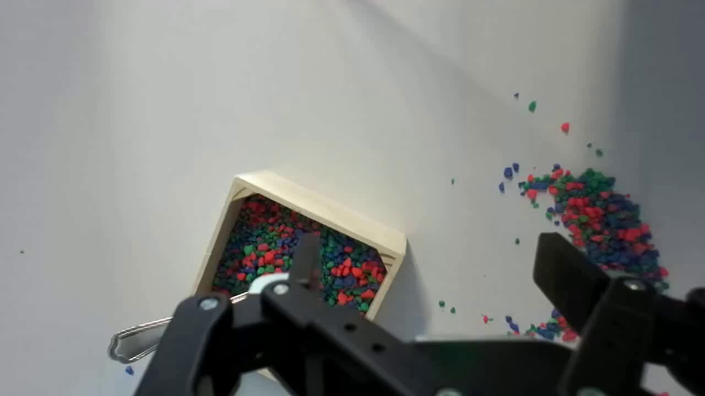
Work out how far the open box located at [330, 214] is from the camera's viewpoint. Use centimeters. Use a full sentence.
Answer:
The depth of the open box located at [330, 214] is 30.3 centimeters.
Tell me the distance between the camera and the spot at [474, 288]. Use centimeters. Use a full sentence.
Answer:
Judging by eye, the spot at [474, 288] is 33.4 centimeters from the camera.
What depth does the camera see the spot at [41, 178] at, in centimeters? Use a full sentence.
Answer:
The camera sees the spot at [41, 178] at a depth of 38.3 centimeters.
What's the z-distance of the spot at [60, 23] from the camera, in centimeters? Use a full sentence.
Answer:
Seen from the camera, the spot at [60, 23] lies at a depth of 35.4 centimeters.
